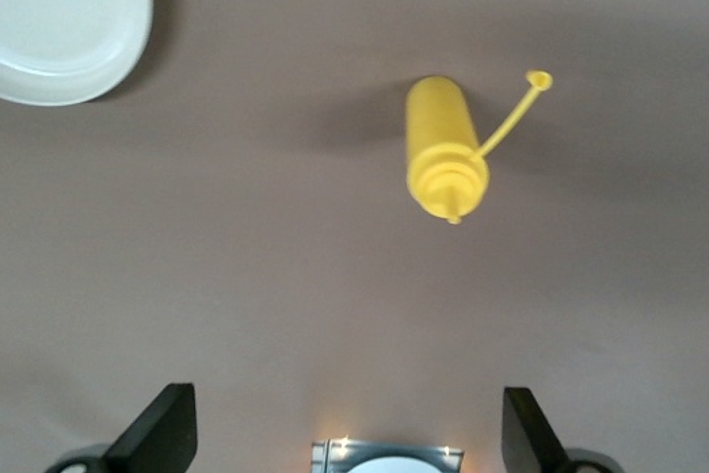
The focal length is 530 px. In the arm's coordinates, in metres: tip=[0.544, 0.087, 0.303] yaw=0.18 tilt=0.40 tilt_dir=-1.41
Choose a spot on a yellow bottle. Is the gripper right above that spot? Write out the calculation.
Yellow bottle: at (446, 166)
Spot straight below the gripper: (371, 97)
Offset right in the picture ≈ 0.046 m
Offset up in the picture ≈ 0.005 m, ignoring height (the point only appears below the landing spot because of the viewpoint)
Picture right, in the arm's axes = (cos(yaw), sin(yaw)) = (cos(0.18), sin(0.18)) = (0.984, 0.179)
Picture up, in the arm's axes = (-sin(yaw), cos(yaw)) = (-0.179, 0.984)
Move = offset right × picture right + offset up × picture up = 0.046 × (0.984, 0.179) + 0.005 × (-0.179, 0.984) = (0.044, 0.013) m
New position = tip + move = (0.544, 0.087) + (0.044, 0.013) = (0.588, 0.100) m
Length of the move = √(0.044² + 0.013²) = 0.046 m
Lined up (within 0.02 m)? 0.046 ≥ 0.02, so no
